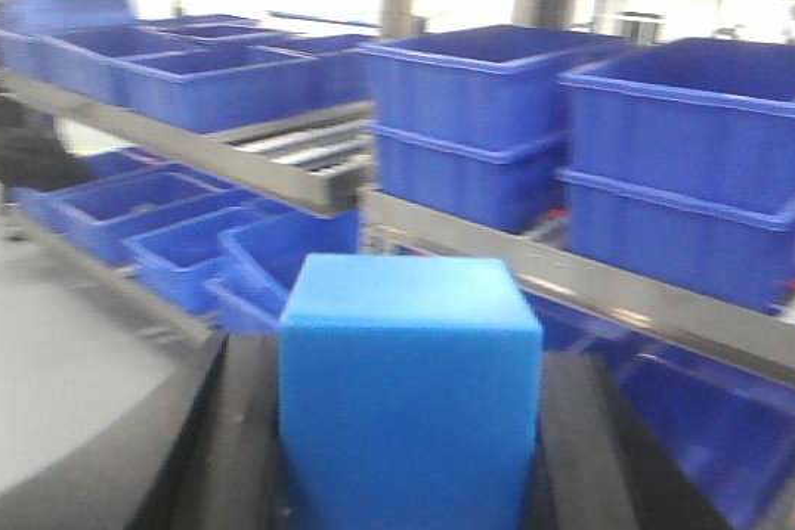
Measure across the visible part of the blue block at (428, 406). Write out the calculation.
Actual size ~ 3.4 cm
Endpoints: (281, 402), (536, 409)
Apparent size = sqrt((536 - 281)**2 + (409 - 402)**2) = 255 px
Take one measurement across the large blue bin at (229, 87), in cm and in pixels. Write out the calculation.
Actual size ~ 51.5 cm
Endpoints: (132, 101), (309, 76)
Apparent size = sqrt((309 - 132)**2 + (101 - 76)**2) = 179 px
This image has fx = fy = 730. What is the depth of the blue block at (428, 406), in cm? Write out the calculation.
Depth = focal length * actual size / apparent size = 730 * 3.4 / 255 = 9.7 cm
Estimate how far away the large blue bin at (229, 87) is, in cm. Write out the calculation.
Depth = focal length * actual size / apparent size = 730 * 51.5 / 179 = 210.0 cm
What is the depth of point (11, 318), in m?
2.570
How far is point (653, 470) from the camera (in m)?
0.091
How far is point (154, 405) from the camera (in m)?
0.096
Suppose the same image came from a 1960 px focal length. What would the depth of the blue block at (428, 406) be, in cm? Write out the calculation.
Depth = focal length * actual size / apparent size = 1960 * 3.4 / 255 = 26.1 cm
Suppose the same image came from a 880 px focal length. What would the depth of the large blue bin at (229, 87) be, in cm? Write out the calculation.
Depth = focal length * actual size / apparent size = 880 * 51.5 / 179 = 253.2 cm
